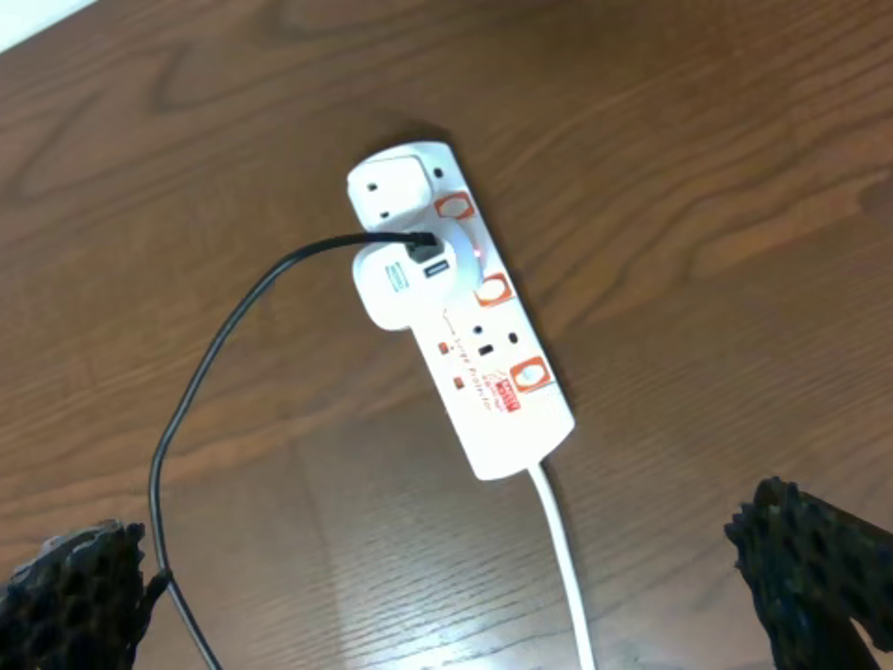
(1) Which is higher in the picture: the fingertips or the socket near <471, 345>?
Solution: the socket near <471, 345>
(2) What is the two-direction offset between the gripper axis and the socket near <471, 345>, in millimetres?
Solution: 29 mm right; 83 mm down
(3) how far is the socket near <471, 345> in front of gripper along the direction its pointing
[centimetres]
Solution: 24.7 cm
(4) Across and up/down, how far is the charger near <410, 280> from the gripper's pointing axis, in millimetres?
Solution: 6 mm left; 40 mm down
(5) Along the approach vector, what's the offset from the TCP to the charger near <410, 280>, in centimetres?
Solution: 24.1 cm
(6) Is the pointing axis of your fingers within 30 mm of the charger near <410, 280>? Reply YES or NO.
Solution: NO
